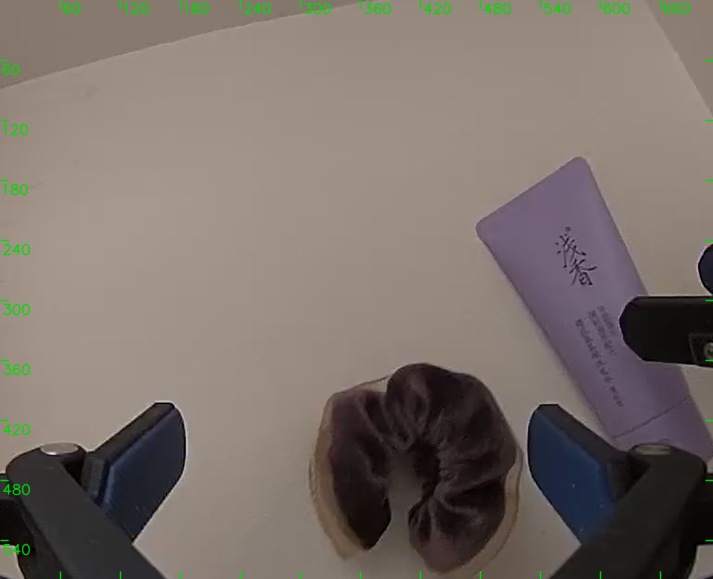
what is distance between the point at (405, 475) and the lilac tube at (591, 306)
0.081 meters.
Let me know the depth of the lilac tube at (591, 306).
0.209 meters.
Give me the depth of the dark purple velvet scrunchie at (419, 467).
0.176 meters.
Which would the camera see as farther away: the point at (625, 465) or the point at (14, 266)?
The point at (14, 266).
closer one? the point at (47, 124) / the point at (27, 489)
The point at (27, 489).
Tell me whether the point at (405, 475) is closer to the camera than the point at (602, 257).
Yes.
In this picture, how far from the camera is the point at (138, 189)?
0.220 meters.
